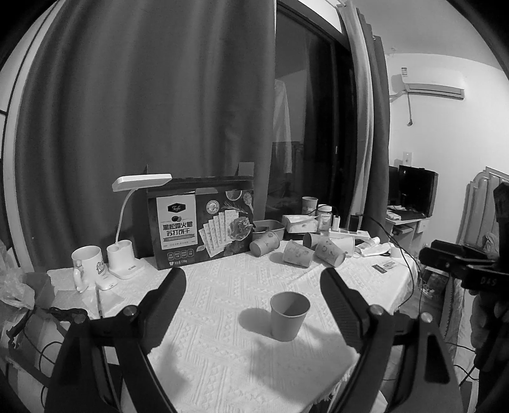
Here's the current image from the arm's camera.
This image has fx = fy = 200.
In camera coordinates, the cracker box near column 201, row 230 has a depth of 56 centimeters.
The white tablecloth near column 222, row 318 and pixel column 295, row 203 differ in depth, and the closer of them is the white tablecloth near column 222, row 318.
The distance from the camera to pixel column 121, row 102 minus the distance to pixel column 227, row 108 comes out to -21 centimeters.
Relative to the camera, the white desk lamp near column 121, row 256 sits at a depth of 45 centimeters.
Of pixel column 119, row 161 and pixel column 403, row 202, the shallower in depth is pixel column 119, row 161.
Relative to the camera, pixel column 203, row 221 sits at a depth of 56 centimeters.
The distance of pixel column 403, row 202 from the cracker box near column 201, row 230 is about 194 centimeters.
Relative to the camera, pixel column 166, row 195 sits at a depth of 48 centimeters.
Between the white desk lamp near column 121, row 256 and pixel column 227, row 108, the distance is 59 centimeters.
